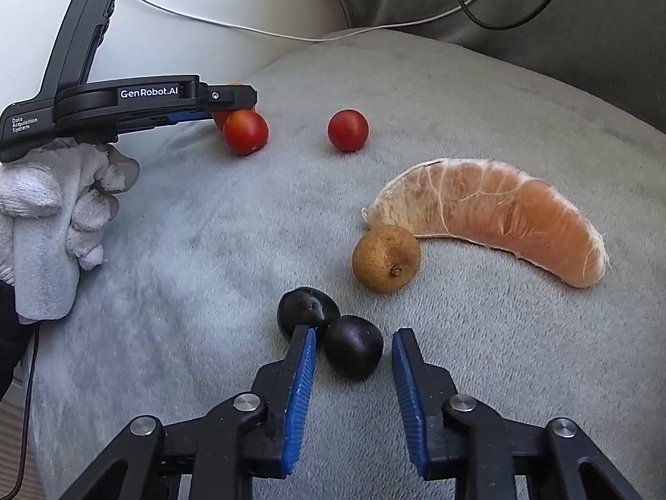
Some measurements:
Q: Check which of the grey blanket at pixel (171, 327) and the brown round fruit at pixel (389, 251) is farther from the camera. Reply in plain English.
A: Of the grey blanket at pixel (171, 327) and the brown round fruit at pixel (389, 251), the camera is farther from the grey blanket.
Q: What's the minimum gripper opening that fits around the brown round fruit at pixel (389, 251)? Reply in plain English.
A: The width of the brown round fruit at pixel (389, 251) is 0.028 m.
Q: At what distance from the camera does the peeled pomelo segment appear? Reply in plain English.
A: Along the camera's viewing axis, the peeled pomelo segment is 0.139 m out.
